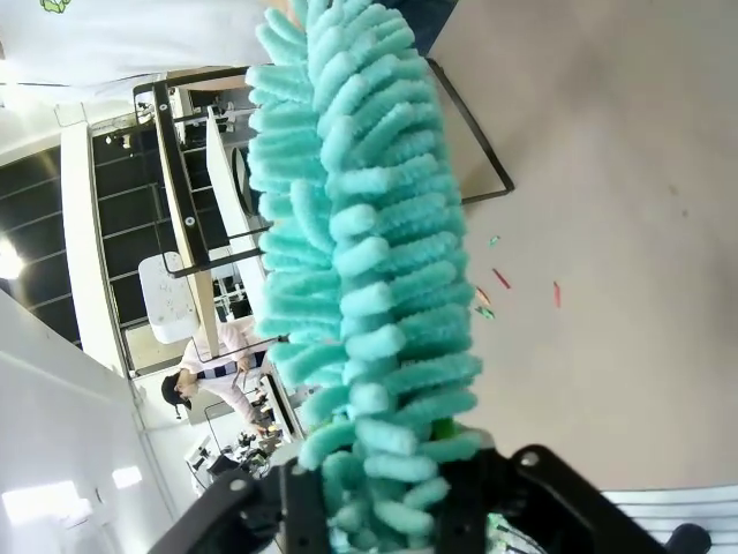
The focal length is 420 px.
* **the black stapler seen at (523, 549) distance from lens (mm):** no black stapler in view
